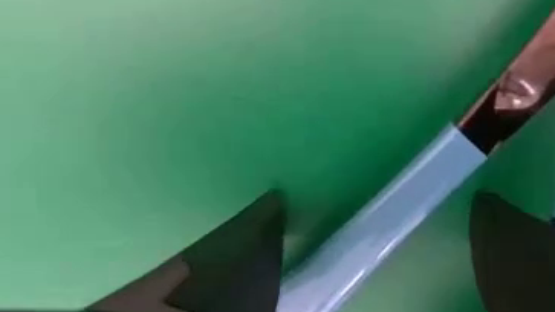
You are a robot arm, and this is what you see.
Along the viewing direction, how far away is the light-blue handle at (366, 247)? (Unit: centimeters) approx. 9.2 centimeters
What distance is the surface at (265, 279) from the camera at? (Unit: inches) approx. 3.4 inches
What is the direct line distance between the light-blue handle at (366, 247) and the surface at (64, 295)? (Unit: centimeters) approx. 6.7 centimeters
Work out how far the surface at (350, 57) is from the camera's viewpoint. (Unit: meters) approx. 0.097 meters
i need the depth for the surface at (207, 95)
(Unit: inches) approx. 4.0 inches
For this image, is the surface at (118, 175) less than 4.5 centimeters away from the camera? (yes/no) no
